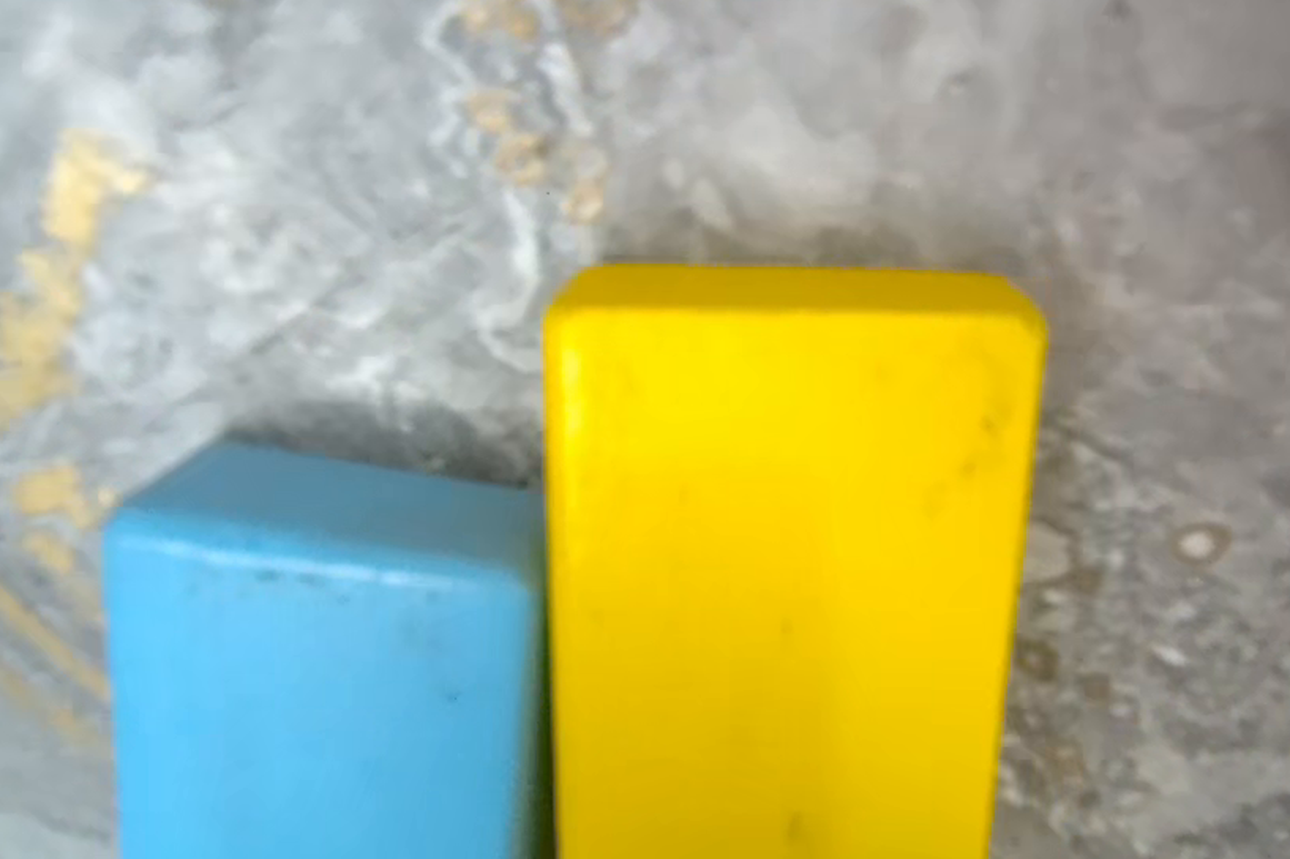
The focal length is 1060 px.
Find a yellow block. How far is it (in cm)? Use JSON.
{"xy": [783, 419], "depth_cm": 6.3}
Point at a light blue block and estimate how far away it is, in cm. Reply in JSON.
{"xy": [319, 596], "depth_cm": 6.7}
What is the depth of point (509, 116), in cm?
7.2
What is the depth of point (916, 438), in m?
0.06
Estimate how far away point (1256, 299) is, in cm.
7.5
